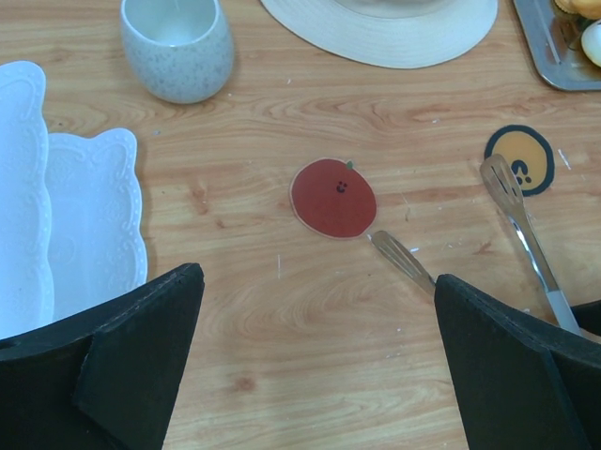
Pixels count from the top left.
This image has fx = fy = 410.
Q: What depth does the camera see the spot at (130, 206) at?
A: The spot at (130, 206) sits about 36.2 centimetres away.
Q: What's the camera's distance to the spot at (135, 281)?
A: About 34.3 centimetres.
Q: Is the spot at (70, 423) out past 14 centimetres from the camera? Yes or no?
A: no
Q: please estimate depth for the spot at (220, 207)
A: I'd estimate 38.0 centimetres.
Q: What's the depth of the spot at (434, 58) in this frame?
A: Roughly 46.1 centimetres.
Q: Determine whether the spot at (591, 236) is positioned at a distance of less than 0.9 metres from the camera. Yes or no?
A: yes
